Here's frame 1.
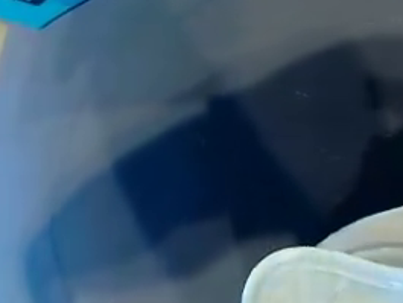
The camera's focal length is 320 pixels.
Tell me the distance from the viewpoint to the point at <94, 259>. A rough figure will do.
Around 0.28 m.

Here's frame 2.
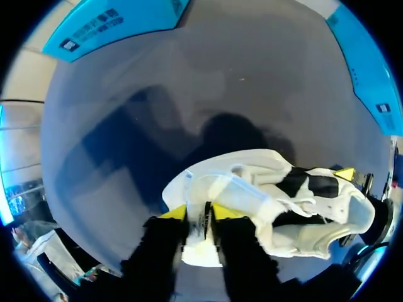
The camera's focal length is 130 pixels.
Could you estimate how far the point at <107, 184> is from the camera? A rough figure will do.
It's 0.19 m away.

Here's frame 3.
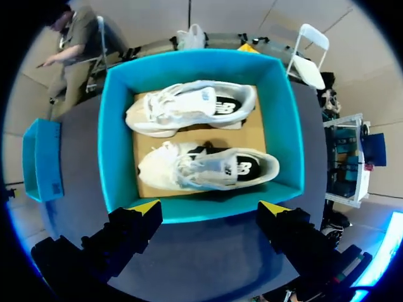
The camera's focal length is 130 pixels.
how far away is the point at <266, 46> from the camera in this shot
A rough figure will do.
I'd estimate 1.22 m.

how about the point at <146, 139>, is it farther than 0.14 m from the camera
Yep

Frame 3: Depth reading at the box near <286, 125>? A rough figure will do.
The depth is 0.24 m.

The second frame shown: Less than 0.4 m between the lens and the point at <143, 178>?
Yep

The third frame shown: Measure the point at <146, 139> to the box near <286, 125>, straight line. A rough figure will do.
Roughly 0.33 m.

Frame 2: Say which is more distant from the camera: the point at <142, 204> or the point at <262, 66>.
the point at <142, 204>

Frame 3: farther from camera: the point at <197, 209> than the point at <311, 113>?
Nope

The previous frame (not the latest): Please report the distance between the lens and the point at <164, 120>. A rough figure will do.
It's about 0.17 m away.

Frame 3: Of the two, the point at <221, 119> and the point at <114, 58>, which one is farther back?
The point at <114, 58> is further.

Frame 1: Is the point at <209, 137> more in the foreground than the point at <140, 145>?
Yep

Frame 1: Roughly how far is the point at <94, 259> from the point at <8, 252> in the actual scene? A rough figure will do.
I'd say 0.26 m.

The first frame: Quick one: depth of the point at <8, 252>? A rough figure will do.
About 0.42 m from the camera.

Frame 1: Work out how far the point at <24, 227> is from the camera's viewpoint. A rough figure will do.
Somewhere near 0.38 m.

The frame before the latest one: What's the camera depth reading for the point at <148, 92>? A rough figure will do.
About 0.16 m.

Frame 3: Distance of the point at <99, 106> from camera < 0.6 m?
Yep

